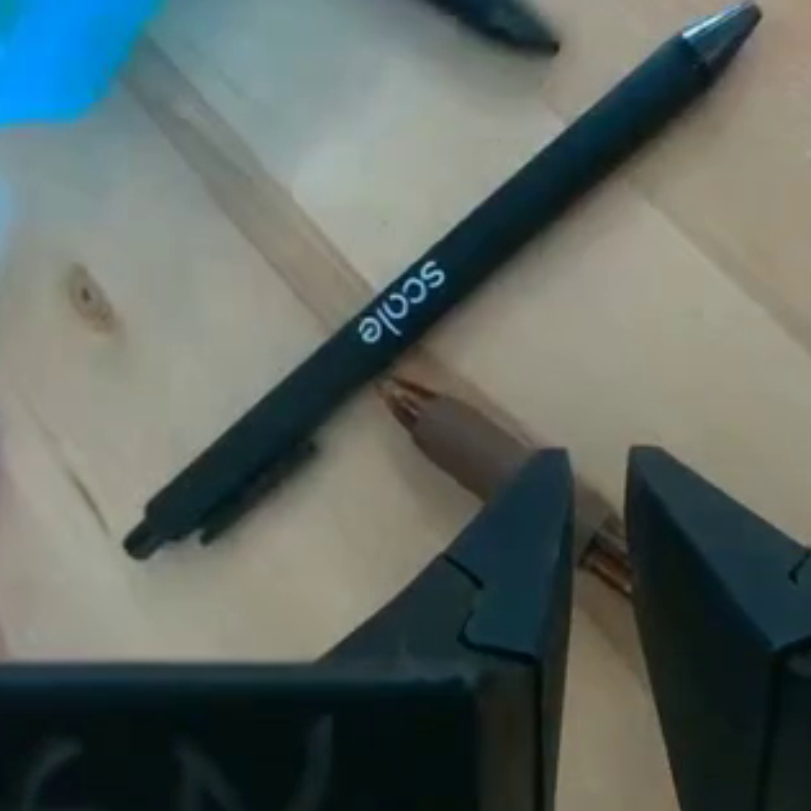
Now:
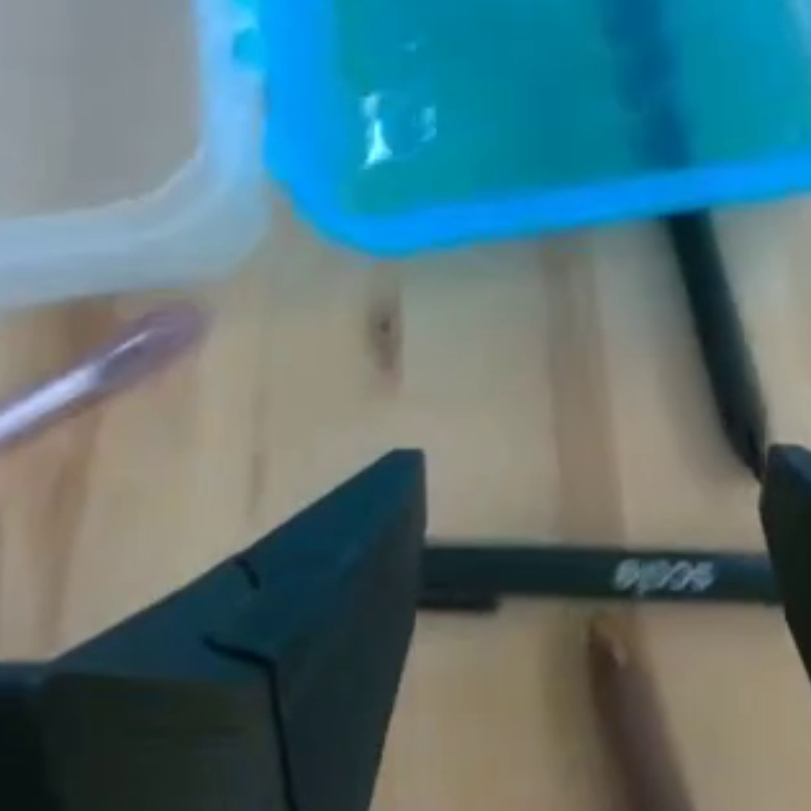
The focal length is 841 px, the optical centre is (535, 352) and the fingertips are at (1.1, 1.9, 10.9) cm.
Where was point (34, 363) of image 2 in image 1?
out of view
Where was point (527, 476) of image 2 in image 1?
[278, 321]
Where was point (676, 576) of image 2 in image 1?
[421, 290]
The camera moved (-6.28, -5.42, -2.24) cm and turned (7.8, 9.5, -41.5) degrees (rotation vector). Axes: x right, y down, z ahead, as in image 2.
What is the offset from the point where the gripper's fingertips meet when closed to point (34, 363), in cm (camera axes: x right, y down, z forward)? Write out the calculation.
In image 1: out of view, so can't triangulate
Depth by eye ≈ 18.2 cm
Right of the camera ≈ -11.0 cm
Down from the camera ≈ 0.2 cm
From the fingertips = (right, down, depth) - fingertips = (-11.0, 0.2, 18.2) - (1.1, 1.9, 10.9) = (-12.1, -1.7, 7.3) cm
Between the fingers? no
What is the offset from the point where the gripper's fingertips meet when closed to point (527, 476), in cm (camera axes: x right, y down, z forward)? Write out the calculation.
In image 1: (278, 321)
Lens distortion: small
With the camera's turn undone = (278, 321) rotated by (-7.8, -9.5, 41.5) degrees = (183, 206)
Parallax in x = 183 - 527 = -344 px
Pixels from centre = 183 - 535 = -352 px
Depth = (focal length · move right - pixels from centre · move ahead) / parallax = (841 · (-6.28) - (-352) · (-2.24)) / (-344) = (-5281.48 - 788.48) / (-344) = -6069.96 / (-344) = 17.6 cm
Right of the camera = (x - centre x) · depth / focal length = (527 - 535) · 17.6 / 841 = -0.2 cm
Down from the camera = (y - centre y) · depth / focal length = (476 - 352) · 17.6 / 841 = 2.6 cm
From the fingertips = (right, down, depth) - fingertips = (-0.2, 2.6, 17.6) - (1.1, 1.9, 10.9) = (-1.3, 0.7, 6.7) cm
Between the fingers? no
